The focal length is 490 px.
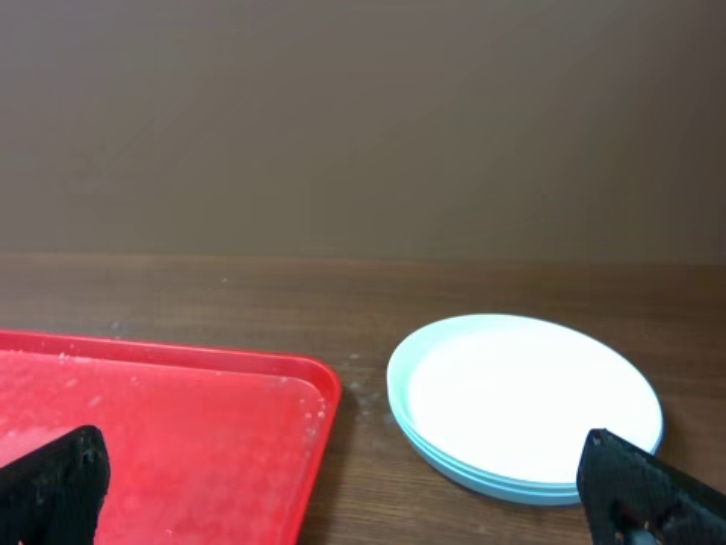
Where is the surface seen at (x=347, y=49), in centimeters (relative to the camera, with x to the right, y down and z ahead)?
(-1.8, -24.3, 53.2)

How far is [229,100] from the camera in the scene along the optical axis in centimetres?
57.1

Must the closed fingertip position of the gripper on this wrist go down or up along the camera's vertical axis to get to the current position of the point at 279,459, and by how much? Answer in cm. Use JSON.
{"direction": "down", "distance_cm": 9.4}

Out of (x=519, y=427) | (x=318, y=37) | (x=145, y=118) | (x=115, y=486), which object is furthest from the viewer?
(x=145, y=118)

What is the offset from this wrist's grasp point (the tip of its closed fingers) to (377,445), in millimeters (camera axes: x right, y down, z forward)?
(14, 88, 254)

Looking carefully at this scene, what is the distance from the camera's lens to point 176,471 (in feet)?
1.068

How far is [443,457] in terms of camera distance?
31.5 cm

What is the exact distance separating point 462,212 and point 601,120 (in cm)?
17.7

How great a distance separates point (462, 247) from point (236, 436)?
37.4 centimetres

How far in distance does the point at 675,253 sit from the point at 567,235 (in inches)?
5.04

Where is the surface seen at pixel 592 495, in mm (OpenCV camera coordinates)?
(42, 41, 92)

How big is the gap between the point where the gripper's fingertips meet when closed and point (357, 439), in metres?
0.273

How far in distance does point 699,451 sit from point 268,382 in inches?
12.48

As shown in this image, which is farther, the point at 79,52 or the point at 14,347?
the point at 79,52

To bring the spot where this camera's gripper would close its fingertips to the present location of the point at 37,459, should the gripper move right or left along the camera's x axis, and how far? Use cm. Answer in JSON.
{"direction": "left", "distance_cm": 4.7}

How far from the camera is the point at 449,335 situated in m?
0.434

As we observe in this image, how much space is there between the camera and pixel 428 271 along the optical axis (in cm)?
60.7

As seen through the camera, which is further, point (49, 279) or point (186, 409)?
point (49, 279)

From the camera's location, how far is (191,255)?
0.668 meters

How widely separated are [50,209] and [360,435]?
0.568 m

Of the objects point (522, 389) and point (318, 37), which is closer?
point (522, 389)

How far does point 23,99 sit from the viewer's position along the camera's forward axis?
0.596 metres

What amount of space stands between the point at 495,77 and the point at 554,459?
38.8cm

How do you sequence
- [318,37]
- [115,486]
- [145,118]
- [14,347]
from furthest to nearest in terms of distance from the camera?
1. [145,118]
2. [318,37]
3. [14,347]
4. [115,486]

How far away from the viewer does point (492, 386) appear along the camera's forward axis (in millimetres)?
401

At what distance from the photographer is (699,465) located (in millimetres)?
329

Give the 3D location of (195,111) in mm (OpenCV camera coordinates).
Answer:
(-201, -194, 580)
